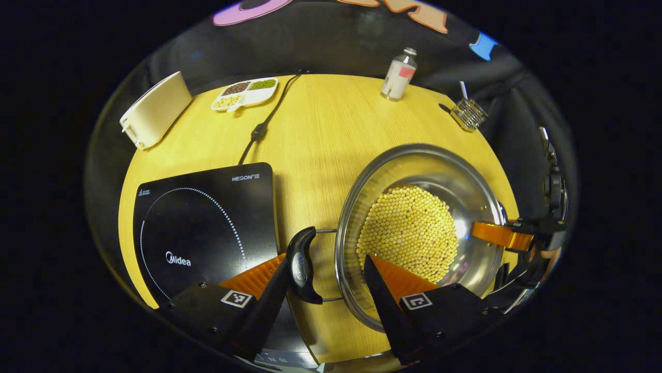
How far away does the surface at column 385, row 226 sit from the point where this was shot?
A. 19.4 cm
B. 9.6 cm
A
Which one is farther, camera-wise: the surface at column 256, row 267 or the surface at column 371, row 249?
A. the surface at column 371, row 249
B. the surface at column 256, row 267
A
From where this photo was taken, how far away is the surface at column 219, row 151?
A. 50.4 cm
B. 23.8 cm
B
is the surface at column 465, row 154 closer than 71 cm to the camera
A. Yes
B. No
A
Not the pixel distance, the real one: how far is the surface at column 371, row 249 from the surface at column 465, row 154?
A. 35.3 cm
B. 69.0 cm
A
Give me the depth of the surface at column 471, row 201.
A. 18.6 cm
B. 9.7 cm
A
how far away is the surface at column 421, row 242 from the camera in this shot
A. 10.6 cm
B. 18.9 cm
B
